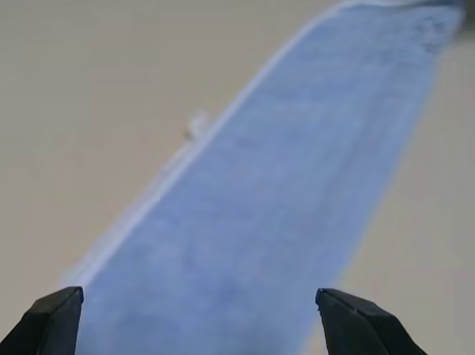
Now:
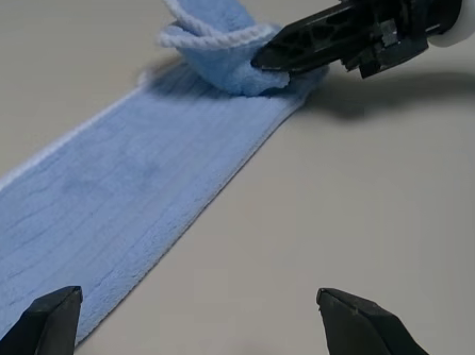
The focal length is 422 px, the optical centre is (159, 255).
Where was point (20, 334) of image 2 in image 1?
on the gripper
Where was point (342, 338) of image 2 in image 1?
on the gripper
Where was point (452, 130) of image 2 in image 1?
out of view
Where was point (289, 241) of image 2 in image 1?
out of view
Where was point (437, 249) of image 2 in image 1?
out of view
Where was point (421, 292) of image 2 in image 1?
out of view
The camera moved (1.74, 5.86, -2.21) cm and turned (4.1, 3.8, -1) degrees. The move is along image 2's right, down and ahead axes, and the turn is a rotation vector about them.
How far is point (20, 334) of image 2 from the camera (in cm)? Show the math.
In image 1: it moves with the camera, so can't triangulate
Estimated depth ≈ 9.1 cm
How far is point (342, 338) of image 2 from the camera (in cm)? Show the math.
In image 1: it moves with the camera, so can't triangulate
Estimated depth ≈ 10.0 cm
